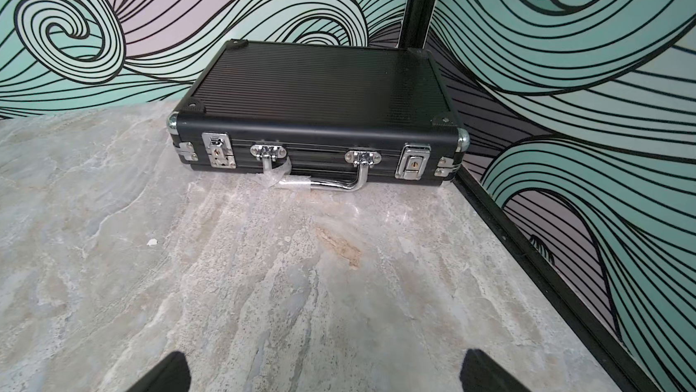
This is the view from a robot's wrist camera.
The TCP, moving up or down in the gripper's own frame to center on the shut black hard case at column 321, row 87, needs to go 61 millimeters up.
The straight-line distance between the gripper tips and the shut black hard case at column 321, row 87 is 293 millimeters.
